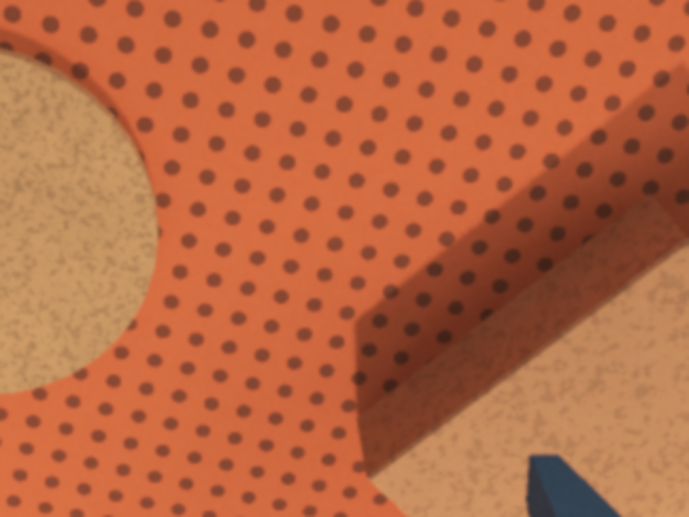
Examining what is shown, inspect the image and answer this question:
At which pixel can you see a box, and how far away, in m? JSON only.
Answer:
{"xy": [602, 396], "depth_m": 0.281}

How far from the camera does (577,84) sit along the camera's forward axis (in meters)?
0.278

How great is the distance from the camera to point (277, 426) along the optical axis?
310 millimetres

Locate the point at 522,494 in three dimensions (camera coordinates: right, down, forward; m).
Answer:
(0.042, 0.056, 0.291)

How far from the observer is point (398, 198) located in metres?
0.286

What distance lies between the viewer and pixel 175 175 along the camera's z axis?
279mm

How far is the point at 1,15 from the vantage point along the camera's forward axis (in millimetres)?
259

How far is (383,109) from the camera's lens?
0.276 meters

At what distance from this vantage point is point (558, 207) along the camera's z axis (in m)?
0.290

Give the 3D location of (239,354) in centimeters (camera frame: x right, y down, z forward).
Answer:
(-2.6, 2.4, 30.0)

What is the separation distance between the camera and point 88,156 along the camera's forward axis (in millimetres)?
270
